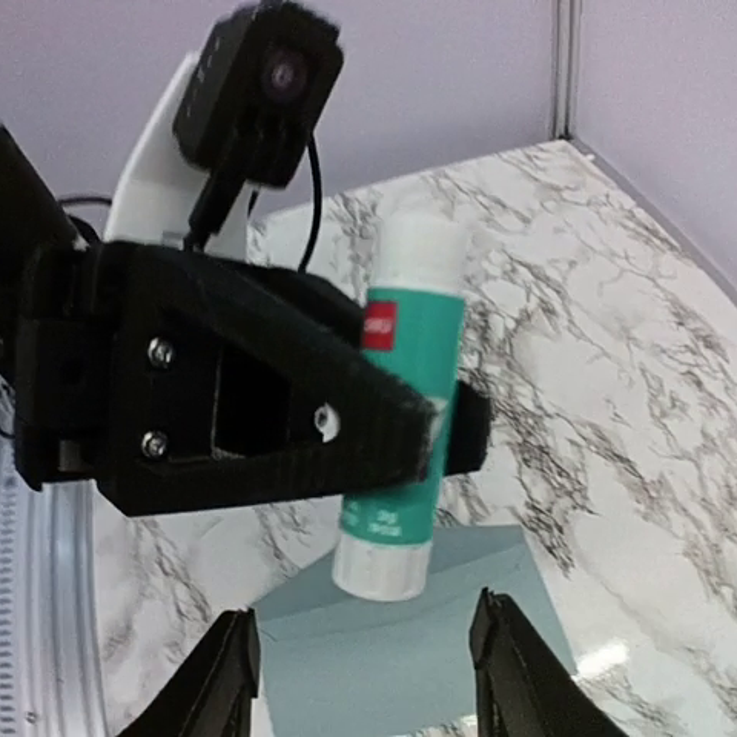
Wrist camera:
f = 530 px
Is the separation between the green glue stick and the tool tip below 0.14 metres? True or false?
true
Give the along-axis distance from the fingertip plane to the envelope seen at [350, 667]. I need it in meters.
approximately 0.149 metres
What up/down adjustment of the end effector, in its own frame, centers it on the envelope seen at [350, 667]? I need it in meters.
down: 0.256 metres
